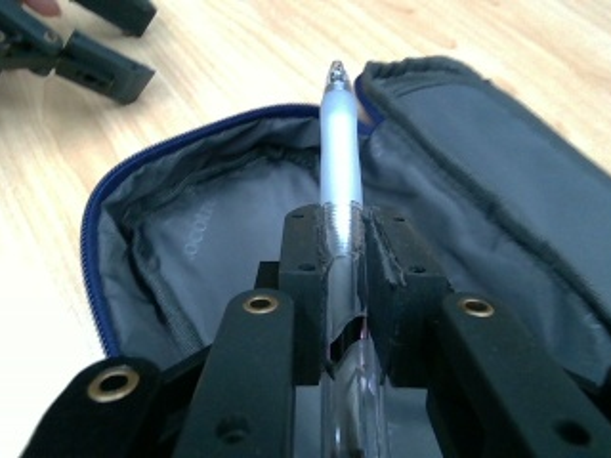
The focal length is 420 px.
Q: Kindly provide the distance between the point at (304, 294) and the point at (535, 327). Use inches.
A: 4
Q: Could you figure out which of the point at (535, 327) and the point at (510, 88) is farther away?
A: point at (510, 88)
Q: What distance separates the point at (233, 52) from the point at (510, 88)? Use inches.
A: 7
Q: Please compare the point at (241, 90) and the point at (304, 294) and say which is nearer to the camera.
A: point at (304, 294)
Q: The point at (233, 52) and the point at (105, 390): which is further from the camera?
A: point at (233, 52)
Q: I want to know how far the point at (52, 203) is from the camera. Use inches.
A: 7
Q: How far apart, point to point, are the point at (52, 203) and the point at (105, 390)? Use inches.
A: 6
